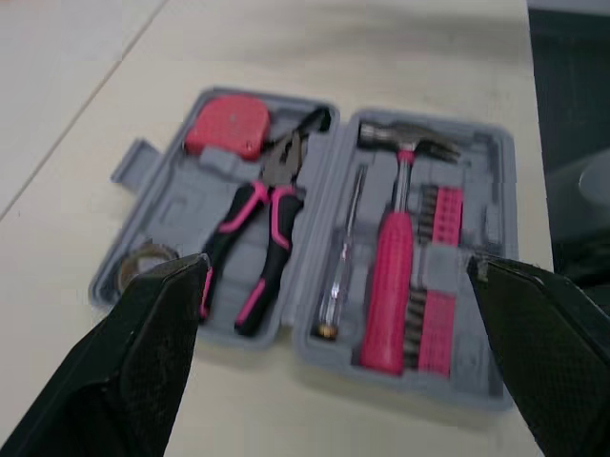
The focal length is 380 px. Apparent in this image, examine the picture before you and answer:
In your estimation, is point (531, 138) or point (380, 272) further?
point (531, 138)

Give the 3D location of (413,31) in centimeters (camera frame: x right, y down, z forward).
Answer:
(10.5, -19.3, 36.9)

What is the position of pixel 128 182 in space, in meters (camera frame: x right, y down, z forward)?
(-0.123, -0.031, 0.258)

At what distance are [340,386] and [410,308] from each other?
58 millimetres

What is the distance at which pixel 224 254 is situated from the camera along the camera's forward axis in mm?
235

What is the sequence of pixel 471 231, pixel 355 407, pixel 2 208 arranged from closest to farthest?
pixel 355 407 < pixel 471 231 < pixel 2 208

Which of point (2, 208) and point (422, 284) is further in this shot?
point (2, 208)

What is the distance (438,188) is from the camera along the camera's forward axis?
25.3 centimetres

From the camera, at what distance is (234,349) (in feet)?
0.707

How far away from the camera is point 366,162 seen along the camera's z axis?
0.892 ft

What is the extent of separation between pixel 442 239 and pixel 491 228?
0.033 metres

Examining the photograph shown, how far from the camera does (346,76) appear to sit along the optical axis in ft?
1.105

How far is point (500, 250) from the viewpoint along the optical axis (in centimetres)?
23.0

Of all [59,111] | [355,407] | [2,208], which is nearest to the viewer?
[355,407]

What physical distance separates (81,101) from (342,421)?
34.5 cm

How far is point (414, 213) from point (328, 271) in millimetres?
71

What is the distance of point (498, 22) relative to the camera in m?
0.372

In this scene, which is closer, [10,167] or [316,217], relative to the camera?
[316,217]

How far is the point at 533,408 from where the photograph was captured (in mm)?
74

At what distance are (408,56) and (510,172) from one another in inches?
6.34

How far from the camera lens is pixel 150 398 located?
64mm

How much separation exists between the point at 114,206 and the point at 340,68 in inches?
8.93

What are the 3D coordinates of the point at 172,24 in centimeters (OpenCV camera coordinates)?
(-14.5, -21.8, 40.0)
